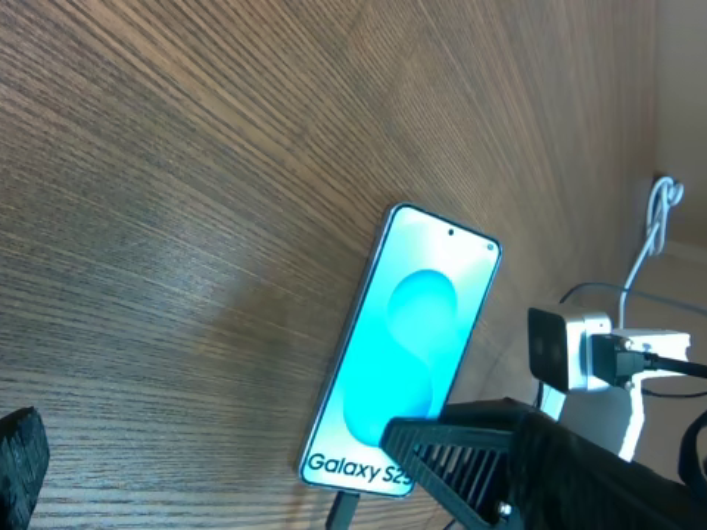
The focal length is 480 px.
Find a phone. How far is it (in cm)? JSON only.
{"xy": [436, 258], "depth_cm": 24.5}
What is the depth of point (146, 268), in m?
0.148
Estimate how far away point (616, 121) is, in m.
0.481
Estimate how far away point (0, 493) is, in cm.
8.0
